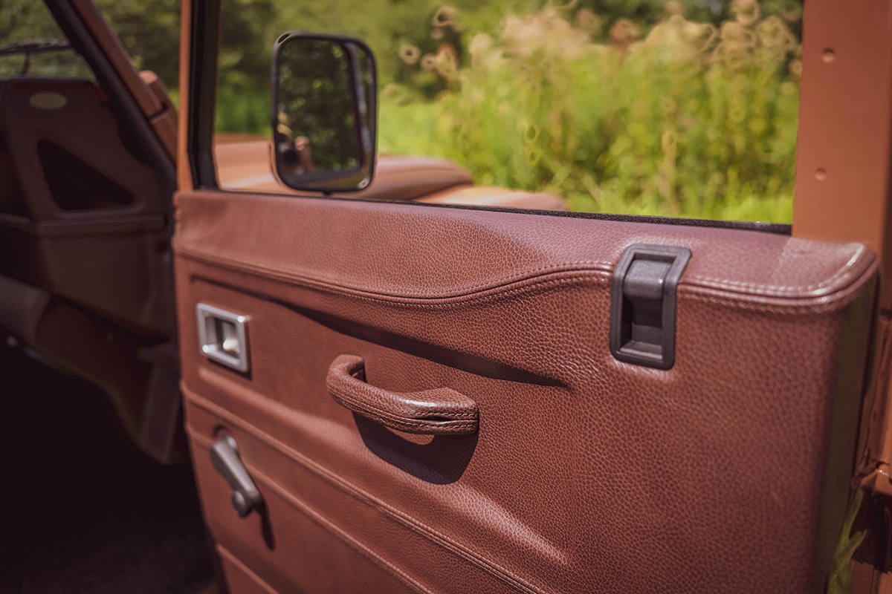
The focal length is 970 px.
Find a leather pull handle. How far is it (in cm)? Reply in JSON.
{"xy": [398, 405], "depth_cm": 84.7}
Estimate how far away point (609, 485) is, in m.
0.739
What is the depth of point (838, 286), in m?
0.629
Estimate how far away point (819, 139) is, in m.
0.658
